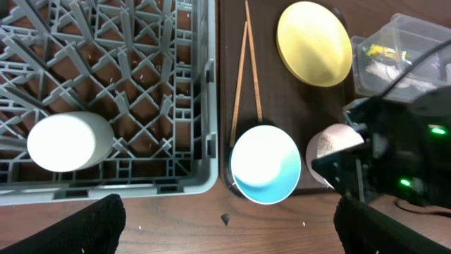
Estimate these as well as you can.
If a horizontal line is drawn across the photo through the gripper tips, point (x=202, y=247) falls below it.
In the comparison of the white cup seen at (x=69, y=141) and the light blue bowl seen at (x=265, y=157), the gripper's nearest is the white cup.
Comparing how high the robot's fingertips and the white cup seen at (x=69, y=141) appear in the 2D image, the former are lower.
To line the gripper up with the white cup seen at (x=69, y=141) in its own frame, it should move 6.0 inches left and 1.5 inches down.
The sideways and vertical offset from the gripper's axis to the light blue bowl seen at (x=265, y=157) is 2.6 inches right and 5.8 inches down.
